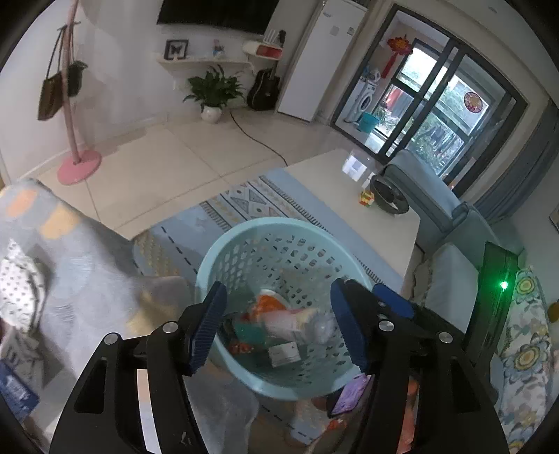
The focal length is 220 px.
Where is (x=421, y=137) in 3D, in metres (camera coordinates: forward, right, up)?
(2.917, 2.529, 1.681)

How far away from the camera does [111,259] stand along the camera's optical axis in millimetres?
131

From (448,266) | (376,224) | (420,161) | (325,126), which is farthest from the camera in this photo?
(325,126)

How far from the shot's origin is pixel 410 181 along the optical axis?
1.358 m

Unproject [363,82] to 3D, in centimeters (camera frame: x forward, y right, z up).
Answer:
(248.0, 127.8, 225.2)

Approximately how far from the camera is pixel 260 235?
33.3 cm

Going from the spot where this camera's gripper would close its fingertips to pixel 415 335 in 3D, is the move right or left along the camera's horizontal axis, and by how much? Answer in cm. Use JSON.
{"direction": "right", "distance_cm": 5.2}

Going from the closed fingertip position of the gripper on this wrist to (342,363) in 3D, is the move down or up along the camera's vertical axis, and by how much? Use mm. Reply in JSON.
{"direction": "down", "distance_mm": 156}

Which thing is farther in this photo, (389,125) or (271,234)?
(389,125)

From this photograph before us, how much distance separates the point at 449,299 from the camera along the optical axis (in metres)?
0.836

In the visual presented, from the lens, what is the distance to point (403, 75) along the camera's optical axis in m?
2.553

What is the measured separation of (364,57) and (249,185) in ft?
8.402

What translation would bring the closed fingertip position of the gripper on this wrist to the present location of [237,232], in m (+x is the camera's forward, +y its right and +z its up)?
(0.161, -0.056, 0.034)

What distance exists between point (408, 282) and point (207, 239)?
1384mm

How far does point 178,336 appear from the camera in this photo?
6.8 cm

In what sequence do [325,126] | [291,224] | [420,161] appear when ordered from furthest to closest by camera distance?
[325,126] → [420,161] → [291,224]

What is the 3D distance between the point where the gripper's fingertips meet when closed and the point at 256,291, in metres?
0.351

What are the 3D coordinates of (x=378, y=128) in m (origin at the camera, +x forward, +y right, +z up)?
(3.267, 1.791, 1.873)

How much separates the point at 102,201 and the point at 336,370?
1299 millimetres

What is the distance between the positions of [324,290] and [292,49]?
2608mm

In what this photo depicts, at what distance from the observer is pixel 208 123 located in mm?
1663

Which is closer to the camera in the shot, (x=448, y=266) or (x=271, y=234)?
(x=271, y=234)

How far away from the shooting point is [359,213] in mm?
883

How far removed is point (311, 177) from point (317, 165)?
5.04 inches

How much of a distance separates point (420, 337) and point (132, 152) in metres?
1.661

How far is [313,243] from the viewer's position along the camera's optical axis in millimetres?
365

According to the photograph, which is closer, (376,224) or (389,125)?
(376,224)
